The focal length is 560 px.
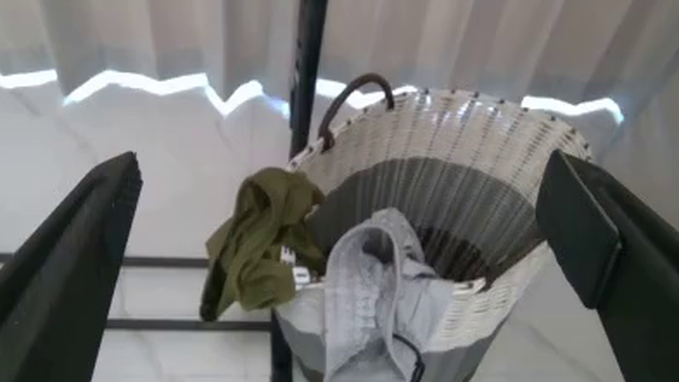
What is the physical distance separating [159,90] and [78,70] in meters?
0.22

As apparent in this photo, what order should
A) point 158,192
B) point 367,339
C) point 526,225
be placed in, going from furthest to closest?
point 158,192, point 526,225, point 367,339

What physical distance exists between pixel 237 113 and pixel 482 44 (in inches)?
27.01

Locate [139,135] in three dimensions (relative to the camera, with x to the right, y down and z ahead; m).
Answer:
(-0.510, -0.141, 1.391)

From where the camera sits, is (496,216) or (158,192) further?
(158,192)

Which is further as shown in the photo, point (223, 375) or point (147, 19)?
point (147, 19)

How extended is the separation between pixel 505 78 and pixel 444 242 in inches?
27.52

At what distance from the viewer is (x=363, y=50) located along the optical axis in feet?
4.98

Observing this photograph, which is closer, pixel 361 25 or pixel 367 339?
pixel 367 339

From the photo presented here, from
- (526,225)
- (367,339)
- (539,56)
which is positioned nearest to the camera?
(367,339)

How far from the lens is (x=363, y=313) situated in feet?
1.99

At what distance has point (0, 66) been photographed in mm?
1427

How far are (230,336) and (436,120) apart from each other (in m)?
0.56

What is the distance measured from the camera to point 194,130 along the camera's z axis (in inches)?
56.52

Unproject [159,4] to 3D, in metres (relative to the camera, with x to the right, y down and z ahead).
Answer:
(-0.449, -0.466, 1.363)

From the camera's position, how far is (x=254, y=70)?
1512 millimetres

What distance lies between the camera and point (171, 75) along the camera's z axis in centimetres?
151.7

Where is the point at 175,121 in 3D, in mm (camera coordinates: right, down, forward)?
(-432, -182, 1446)

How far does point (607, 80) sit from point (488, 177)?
0.89 m

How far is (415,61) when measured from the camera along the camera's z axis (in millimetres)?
1583

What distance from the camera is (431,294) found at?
0.64 m

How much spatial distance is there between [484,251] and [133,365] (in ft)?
2.24

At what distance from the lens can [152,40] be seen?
141.4 centimetres
